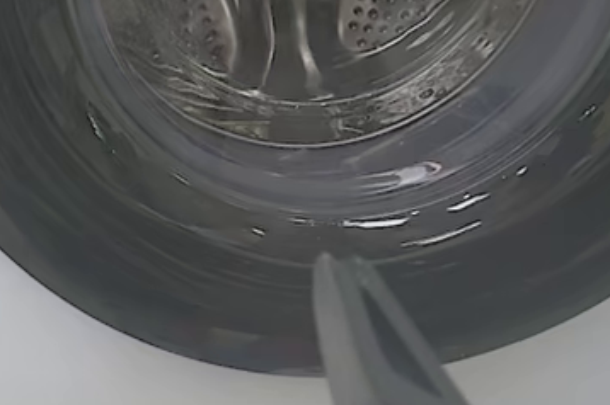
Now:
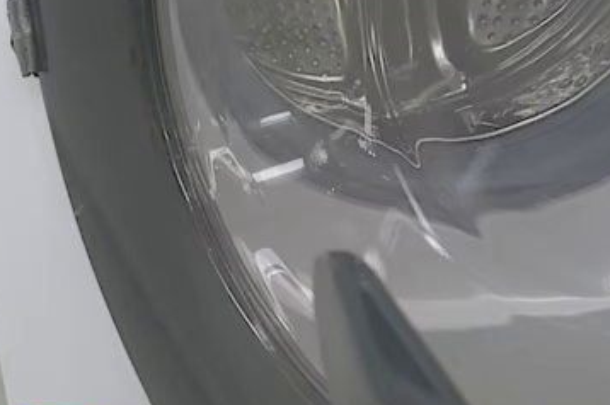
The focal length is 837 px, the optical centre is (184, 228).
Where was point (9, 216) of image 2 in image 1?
out of view
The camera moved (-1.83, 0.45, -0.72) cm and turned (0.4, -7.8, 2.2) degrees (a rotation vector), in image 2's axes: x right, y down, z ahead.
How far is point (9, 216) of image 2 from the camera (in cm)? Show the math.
Match in image 1: out of view, so can't triangulate
Depth by eye: about 54.0 cm
